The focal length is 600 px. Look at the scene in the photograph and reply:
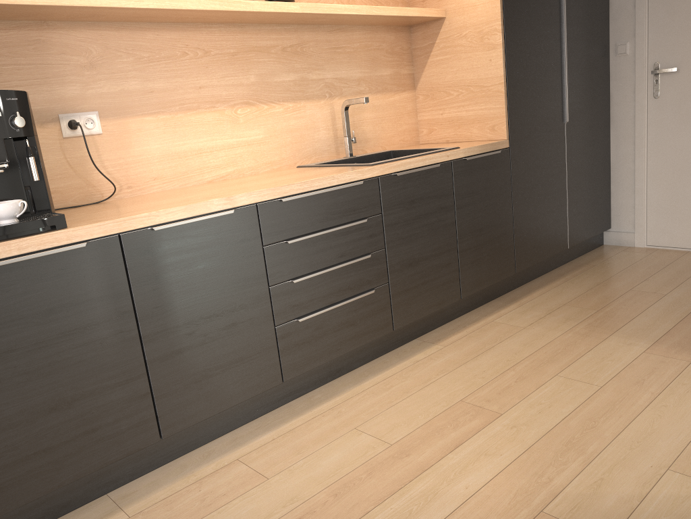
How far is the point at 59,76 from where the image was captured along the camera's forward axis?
218 cm

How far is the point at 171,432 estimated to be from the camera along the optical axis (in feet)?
6.47

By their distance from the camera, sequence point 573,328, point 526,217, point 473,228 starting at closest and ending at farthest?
point 573,328
point 473,228
point 526,217

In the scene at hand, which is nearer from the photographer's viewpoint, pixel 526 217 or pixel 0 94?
pixel 0 94

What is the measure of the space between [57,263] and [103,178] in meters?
0.74

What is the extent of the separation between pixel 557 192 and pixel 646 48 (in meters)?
1.08

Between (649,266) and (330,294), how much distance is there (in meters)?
2.19

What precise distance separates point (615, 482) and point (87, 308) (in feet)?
5.19

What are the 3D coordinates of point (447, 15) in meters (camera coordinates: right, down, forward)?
(0.54, -1.31, 3.21)

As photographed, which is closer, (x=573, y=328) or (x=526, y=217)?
(x=573, y=328)

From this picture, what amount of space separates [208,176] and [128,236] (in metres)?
0.87

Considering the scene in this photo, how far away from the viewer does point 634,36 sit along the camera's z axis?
3691 millimetres

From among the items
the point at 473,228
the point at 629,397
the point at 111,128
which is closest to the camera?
the point at 629,397

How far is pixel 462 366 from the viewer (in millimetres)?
2504

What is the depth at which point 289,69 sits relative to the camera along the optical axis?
9.41ft

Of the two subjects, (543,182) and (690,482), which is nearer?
(690,482)

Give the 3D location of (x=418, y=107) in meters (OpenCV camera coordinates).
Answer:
(0.43, -0.89, 3.50)

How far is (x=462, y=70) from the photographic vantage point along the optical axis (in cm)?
322

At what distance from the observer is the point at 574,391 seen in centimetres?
219

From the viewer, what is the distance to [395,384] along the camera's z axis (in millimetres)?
2415

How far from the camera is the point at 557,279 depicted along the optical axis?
11.5 ft

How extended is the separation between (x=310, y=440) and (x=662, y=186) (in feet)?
9.64

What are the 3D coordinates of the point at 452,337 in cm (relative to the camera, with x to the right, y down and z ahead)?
(50, 37, 282)
